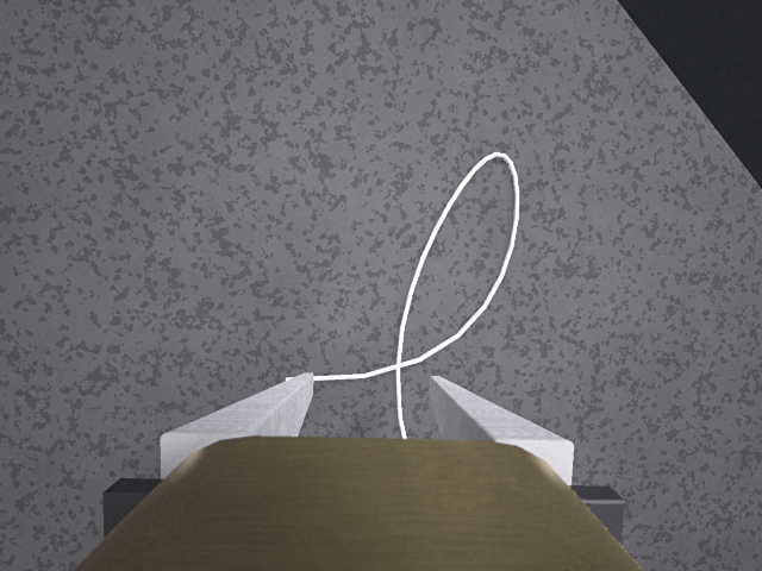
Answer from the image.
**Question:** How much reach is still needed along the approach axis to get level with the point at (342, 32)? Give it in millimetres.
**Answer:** 58

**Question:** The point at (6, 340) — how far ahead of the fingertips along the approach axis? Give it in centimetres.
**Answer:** 4.7

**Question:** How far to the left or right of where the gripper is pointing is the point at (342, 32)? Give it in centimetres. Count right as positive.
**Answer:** -2.1

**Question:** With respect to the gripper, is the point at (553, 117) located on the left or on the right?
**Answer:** right

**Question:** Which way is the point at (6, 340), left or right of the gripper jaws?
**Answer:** left

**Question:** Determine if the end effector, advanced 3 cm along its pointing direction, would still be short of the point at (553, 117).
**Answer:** Yes

